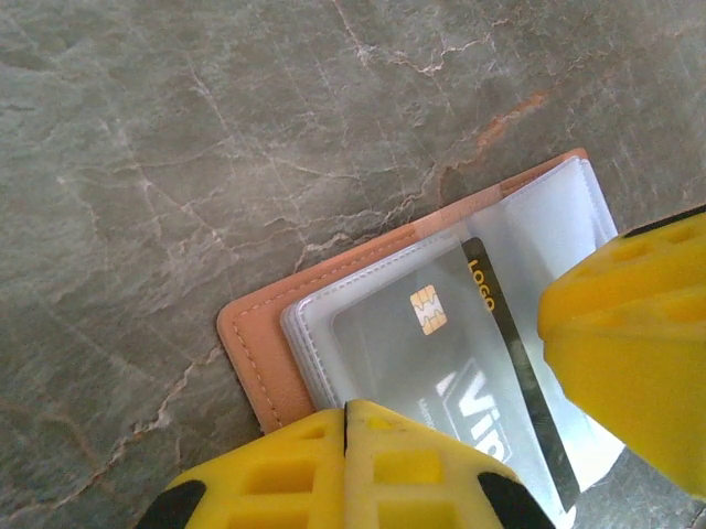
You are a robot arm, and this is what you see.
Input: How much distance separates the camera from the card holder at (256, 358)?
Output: 95 mm
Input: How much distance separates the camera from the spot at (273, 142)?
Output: 106 mm
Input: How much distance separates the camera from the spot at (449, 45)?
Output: 146 mm
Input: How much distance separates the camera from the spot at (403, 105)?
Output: 131 mm
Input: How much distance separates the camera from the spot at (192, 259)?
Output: 92 mm
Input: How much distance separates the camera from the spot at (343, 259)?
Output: 110 mm
